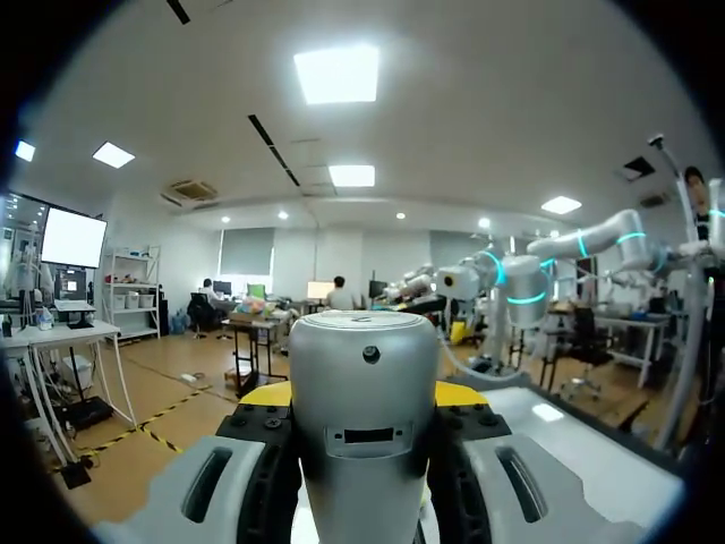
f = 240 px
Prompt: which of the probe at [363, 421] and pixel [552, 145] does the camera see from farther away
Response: Pixel [552, 145].

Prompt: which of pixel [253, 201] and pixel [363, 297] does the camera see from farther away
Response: Pixel [363, 297].

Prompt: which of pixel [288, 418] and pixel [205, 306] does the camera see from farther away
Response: Pixel [205, 306].

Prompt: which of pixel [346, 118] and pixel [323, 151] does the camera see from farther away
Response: Pixel [323, 151].

